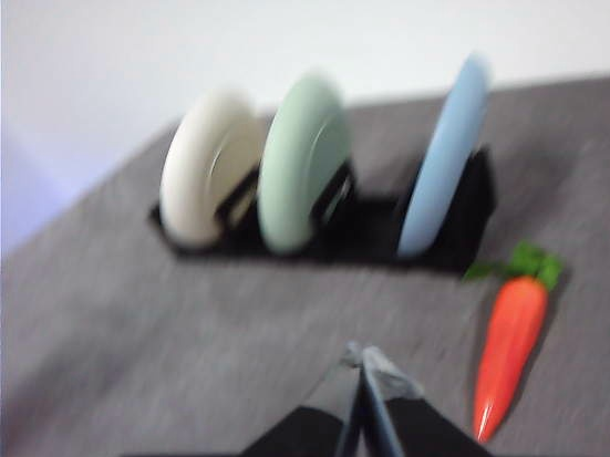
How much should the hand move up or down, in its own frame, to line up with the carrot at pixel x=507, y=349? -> Down by 127 mm.
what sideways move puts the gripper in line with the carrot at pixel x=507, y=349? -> Right by 111 mm.
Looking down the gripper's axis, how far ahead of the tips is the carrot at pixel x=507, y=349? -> 217 mm.
